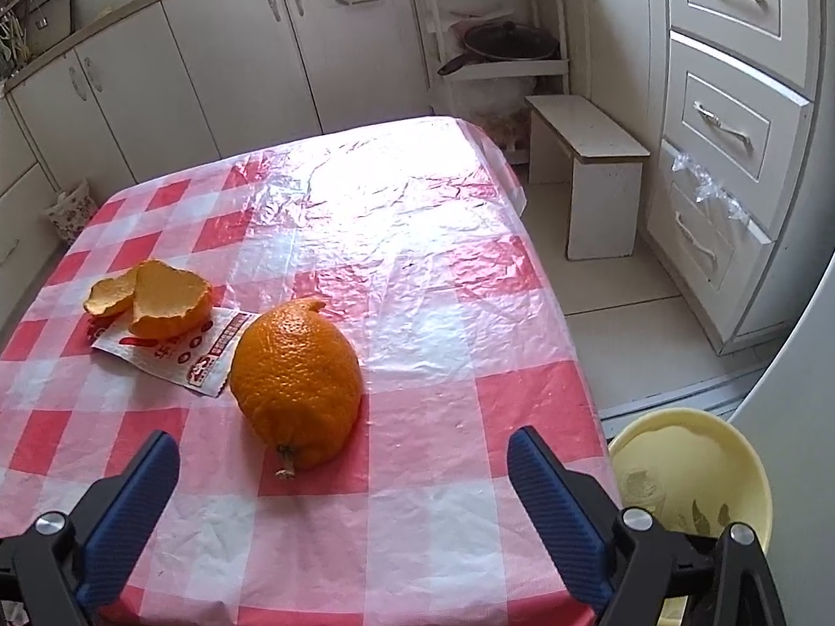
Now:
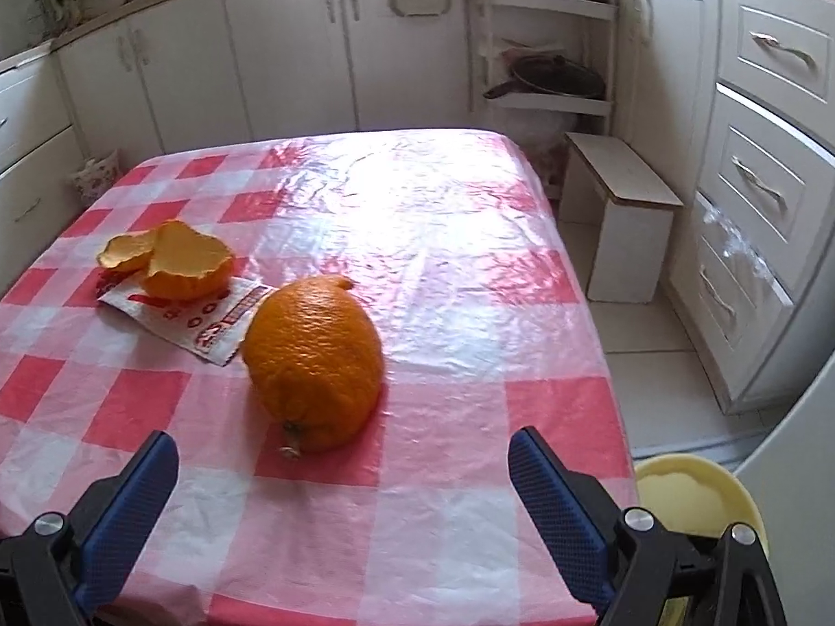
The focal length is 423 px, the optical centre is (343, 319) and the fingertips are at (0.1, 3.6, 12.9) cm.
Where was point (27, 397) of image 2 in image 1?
[43, 451]
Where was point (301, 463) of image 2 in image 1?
[298, 480]
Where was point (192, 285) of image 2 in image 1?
[176, 323]
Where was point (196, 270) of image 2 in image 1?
[177, 307]
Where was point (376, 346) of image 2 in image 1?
[351, 361]
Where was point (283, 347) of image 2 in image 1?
[265, 379]
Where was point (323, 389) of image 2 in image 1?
[306, 412]
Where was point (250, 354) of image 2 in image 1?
[237, 388]
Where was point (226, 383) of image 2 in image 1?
[222, 413]
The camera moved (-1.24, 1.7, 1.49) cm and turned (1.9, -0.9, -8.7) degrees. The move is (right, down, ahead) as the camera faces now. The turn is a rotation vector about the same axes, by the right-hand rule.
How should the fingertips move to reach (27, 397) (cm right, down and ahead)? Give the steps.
Same point in image 1: (43, 451)
Lens distortion: too large to triangulate
Estimated depth ≈ 22.3 cm
Right of the camera ≈ -21.3 cm
Down from the camera ≈ 5.3 cm
Offset = (right, down, depth) - fingertips = (-21.3, 5.3, 22.3) - (0.1, 3.6, 12.9) = (-21.4, 1.7, 9.4) cm
Between the fingers? no
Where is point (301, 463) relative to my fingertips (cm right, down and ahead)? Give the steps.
Same point in image 1: (298, 480)
Lens distortion: too large to triangulate
Estimated depth ≈ 17.6 cm
Right of the camera ≈ -1.8 cm
Down from the camera ≈ 6.3 cm
Offset = (right, down, depth) - fingertips = (-1.8, 6.3, 17.6) - (0.1, 3.6, 12.9) = (-1.9, 2.7, 4.7) cm
Between the fingers? no
